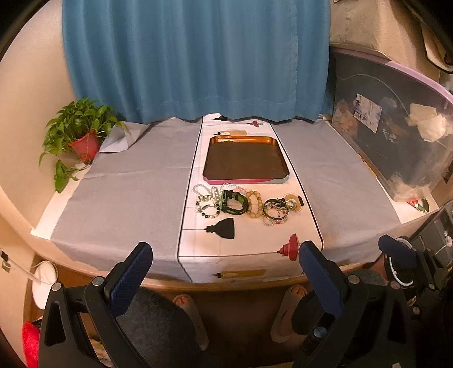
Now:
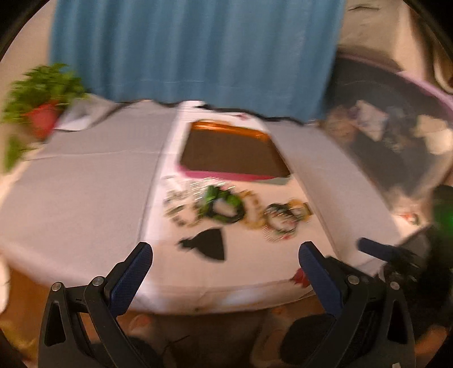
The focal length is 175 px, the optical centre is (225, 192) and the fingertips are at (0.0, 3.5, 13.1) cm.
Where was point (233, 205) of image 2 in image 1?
[240, 202]
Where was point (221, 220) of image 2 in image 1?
[232, 213]
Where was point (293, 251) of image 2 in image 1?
[283, 232]
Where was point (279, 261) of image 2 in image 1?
[271, 238]
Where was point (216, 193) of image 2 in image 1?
[228, 195]
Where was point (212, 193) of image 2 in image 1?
[225, 196]
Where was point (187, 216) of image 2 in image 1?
[211, 211]
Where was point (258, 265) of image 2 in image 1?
[256, 241]
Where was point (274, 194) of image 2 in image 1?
[273, 191]
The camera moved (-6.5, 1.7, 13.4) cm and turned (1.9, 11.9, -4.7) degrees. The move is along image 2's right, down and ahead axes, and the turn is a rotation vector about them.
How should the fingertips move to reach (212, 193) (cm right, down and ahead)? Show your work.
In image 1: (225, 196)
Lens distortion: small
Corrected for the turn = (225, 196) rotated by (-1.9, -11.9, 4.7) degrees = (188, 200)
Parallax in x = 188 - 212 = -24 px
Pixels from centre = 188 - 225 = -37 px
Depth = (focal length * move right - pixels from centre * move ahead) / parallax = (175 * (-6.5) - (-37) * 13.4) / (-24) = (-1137.5 - (-495.8)) / (-24) = -641.7 / (-24) = 26.7 cm
Right of the camera = (x - centre x) * depth / focal length = (212 - 225) * 26.7 / 175 = -2.0 cm
Down from the camera = (y - centre y) * depth / focal length = (193 - 192) * 26.7 / 175 = 0.2 cm
From the fingertips = (right, down, depth) - fingertips = (-2.0, 0.2, 26.7) - (0.0, 3.5, 13.1) = (-2.0, -3.3, 13.6) cm
Between the fingers? no
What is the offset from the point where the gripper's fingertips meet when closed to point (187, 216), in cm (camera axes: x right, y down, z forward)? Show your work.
In image 1: (211, 211)
Lens distortion: too large to triangulate
Depth ~ 27.0 cm
Right of the camera ~ -6.0 cm
Down from the camera ~ 3.8 cm
From the fingertips = (right, down, depth) - fingertips = (-6.0, 3.8, 27.0) - (0.0, 3.5, 13.1) = (-6.0, 0.3, 13.9) cm
Between the fingers? no
